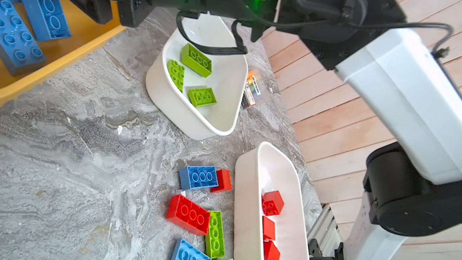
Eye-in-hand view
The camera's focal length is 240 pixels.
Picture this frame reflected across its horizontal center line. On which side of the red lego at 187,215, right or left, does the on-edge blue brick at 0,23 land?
Left.

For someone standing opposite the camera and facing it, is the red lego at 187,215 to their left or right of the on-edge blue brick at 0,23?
Left.

